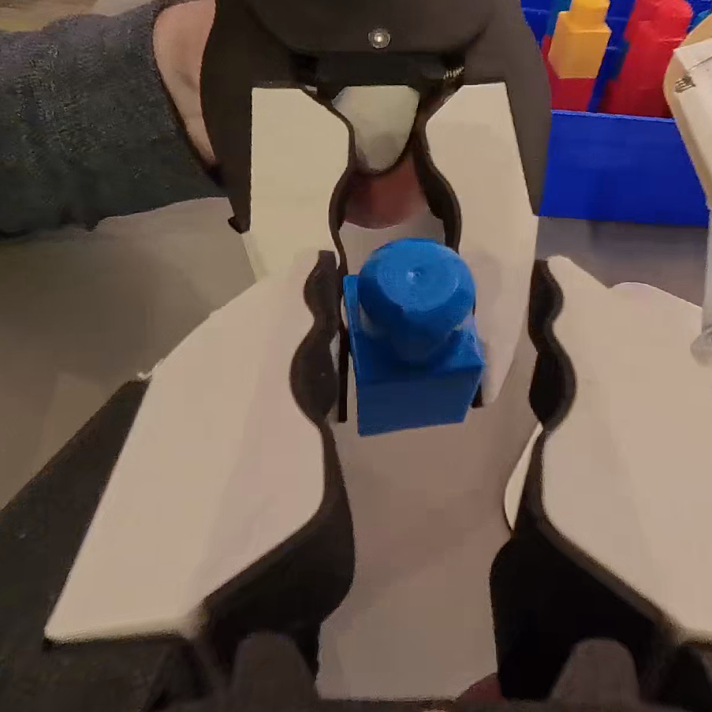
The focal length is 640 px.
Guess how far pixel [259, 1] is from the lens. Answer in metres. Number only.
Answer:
0.173
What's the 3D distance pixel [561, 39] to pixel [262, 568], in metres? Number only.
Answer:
0.498
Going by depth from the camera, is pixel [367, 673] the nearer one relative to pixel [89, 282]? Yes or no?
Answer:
Yes
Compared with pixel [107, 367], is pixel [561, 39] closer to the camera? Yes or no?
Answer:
No
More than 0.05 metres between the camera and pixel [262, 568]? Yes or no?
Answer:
Yes
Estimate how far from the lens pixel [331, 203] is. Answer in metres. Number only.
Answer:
0.172
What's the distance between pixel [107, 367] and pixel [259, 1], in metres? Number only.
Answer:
0.272
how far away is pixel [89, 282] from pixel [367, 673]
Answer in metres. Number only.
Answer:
0.295
